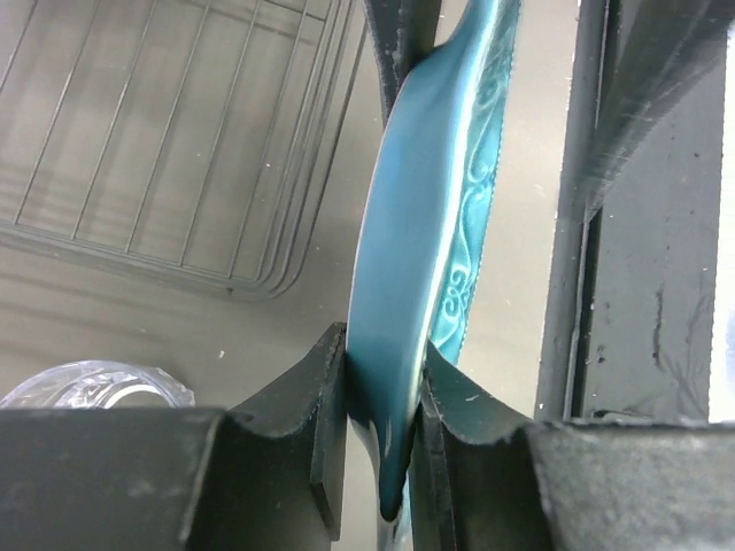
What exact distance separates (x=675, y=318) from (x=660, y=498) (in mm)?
403

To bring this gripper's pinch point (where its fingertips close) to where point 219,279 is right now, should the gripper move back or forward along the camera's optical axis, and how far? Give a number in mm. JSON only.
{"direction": "forward", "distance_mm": 142}

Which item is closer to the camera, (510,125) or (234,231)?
(234,231)

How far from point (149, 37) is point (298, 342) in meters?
0.23

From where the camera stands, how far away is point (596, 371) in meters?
0.35

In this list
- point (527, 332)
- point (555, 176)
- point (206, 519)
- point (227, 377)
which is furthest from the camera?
point (555, 176)

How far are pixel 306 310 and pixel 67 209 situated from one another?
161 mm

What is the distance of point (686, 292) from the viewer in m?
0.37

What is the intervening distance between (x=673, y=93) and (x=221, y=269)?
0.837 ft

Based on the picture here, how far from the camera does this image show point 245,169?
0.30m

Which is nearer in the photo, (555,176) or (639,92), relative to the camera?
(639,92)

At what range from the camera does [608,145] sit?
12.7 cm

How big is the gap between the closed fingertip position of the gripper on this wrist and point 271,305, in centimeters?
16.3

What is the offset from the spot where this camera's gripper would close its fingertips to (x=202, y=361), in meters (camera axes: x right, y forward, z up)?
(-0.109, 0.133, -0.034)

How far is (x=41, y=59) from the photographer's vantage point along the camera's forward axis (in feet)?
0.93

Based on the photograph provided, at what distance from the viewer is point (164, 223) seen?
0.29 metres

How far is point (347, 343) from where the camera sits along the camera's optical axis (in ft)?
0.36

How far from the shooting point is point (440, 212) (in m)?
0.09

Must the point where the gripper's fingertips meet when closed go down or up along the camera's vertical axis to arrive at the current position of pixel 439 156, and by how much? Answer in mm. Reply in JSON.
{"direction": "up", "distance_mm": 44}

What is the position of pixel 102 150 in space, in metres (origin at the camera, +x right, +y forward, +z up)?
(-0.173, 0.284, 0.080)

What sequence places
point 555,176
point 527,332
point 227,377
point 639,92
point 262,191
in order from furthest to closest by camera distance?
point 555,176
point 527,332
point 262,191
point 227,377
point 639,92

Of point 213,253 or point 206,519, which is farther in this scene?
point 213,253

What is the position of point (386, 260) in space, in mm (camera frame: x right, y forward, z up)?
(3, 98, 4)

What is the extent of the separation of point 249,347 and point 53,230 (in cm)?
13.9

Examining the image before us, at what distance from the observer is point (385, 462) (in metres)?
0.09

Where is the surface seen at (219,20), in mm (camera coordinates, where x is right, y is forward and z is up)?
(-108, 313, 180)
